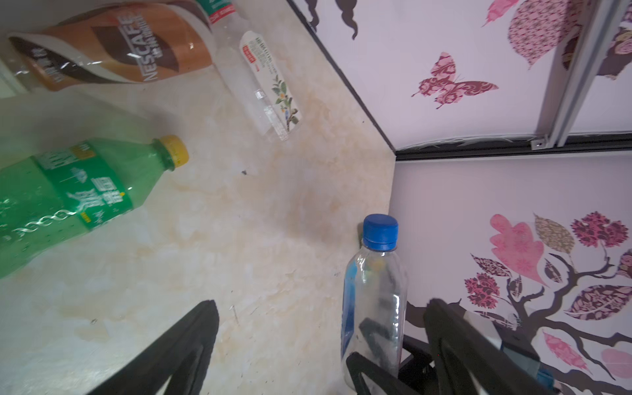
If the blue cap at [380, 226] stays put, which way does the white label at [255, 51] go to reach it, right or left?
right
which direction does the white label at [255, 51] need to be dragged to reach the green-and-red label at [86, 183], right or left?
left
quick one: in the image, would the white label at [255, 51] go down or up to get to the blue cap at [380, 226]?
down
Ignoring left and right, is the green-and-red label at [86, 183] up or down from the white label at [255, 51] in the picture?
down
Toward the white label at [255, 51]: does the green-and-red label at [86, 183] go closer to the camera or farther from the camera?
farther
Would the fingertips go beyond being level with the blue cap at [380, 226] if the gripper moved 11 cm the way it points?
yep
